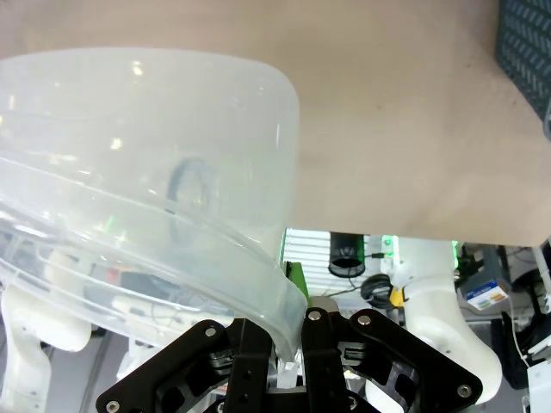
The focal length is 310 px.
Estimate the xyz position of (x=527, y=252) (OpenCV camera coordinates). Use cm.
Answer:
(177.9, 27.9, 168.9)

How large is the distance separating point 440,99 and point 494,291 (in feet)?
4.934

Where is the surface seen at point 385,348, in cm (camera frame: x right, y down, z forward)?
(3.6, 4.4, 9.1)

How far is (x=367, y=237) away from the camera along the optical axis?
693mm

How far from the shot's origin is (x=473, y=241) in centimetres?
45.5

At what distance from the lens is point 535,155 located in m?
0.313

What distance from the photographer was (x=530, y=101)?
19.6 cm

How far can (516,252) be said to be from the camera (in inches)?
67.30

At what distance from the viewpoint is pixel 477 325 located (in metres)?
2.250

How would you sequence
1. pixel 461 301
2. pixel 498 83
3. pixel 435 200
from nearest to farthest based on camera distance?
pixel 498 83
pixel 435 200
pixel 461 301

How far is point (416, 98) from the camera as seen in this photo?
0.300 m

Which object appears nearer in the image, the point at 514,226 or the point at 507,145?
the point at 507,145

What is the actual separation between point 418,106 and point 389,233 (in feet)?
0.732

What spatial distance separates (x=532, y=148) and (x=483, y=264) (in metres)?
1.442

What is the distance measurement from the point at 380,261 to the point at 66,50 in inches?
29.07

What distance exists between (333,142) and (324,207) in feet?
0.374

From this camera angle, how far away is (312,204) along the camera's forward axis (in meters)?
0.446

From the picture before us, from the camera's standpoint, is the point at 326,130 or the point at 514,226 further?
the point at 514,226

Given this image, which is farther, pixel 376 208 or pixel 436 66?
pixel 376 208

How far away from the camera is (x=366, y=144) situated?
1.168 ft

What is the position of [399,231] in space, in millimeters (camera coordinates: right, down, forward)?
(192, 29, 462)

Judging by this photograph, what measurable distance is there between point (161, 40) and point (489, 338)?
2.889 m

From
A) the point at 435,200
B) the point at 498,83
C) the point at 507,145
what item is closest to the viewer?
the point at 498,83
